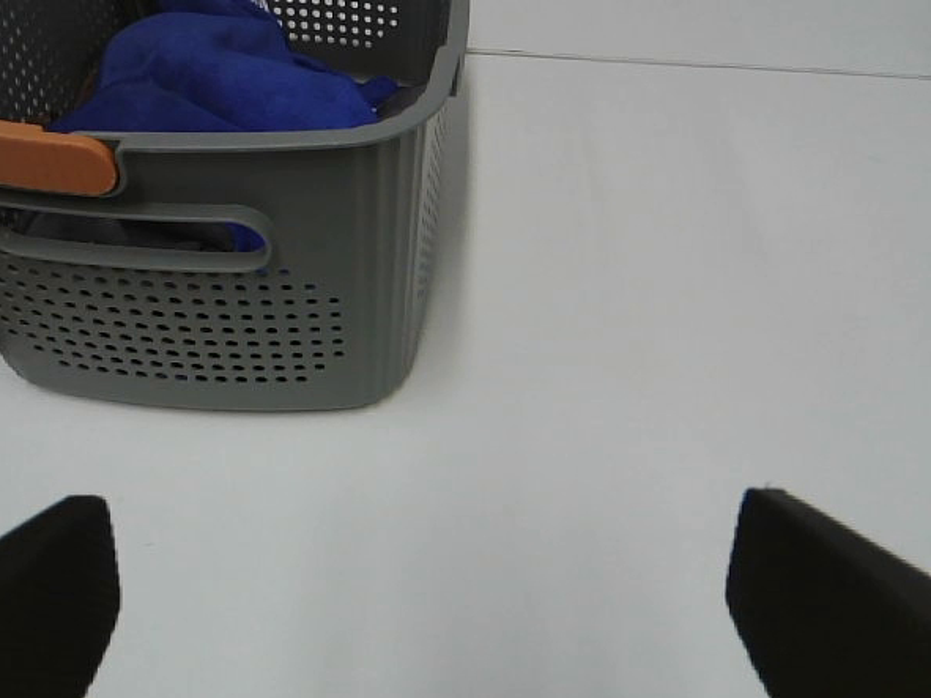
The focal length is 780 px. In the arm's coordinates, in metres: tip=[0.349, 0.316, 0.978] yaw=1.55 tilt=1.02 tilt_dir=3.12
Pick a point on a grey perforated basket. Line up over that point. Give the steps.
Grey perforated basket: pixel (205, 315)
Going straight down, the gripper lands: below the picture
Offset right in the picture ≈ -0.098 m
Offset up in the picture ≈ 0.184 m
Picture right, in the arm's axes = (cos(yaw), sin(yaw)) = (cos(1.55), sin(1.55)) = (0.021, 1.000)
Picture up, in the arm's axes = (-sin(yaw), cos(yaw)) = (-1.000, 0.021)
Move = offset right * picture right + offset up * picture up = -0.098 * (0.021, 1.000) + 0.184 * (-1.000, 0.021) = (-0.186, -0.094) m
Target = tip + move = (0.349, 0.316) + (-0.186, -0.094) = (0.163, 0.222) m
Length of the move = sqrt((-0.186)^2 + (-0.094)^2) = 0.208 m
Lined up to begin with (within 0.02 m)? 0.208 >= 0.02, so no
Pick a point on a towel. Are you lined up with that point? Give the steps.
Towel: pixel (216, 77)
Going straight down, the gripper lands: below the picture
Offset right in the picture ≈ -0.121 m
Offset up in the picture ≈ 0.366 m
Picture right, in the arm's axes = (cos(yaw), sin(yaw)) = (cos(1.55), sin(1.55)) = (0.021, 1.000)
Picture up, in the arm's axes = (-sin(yaw), cos(yaw)) = (-1.000, 0.021)
Move = offset right * picture right + offset up * picture up = -0.121 * (0.021, 1.000) + 0.366 * (-1.000, 0.021) = (-0.369, -0.113) m
Target = tip + move = (0.349, 0.316) + (-0.369, -0.113) = (-0.020, 0.203) m
Length of the move = sqrt((-0.369)^2 + (-0.113)^2) = 0.386 m
Lined up (within 0.02 m)? 0.386 >= 0.02, so no
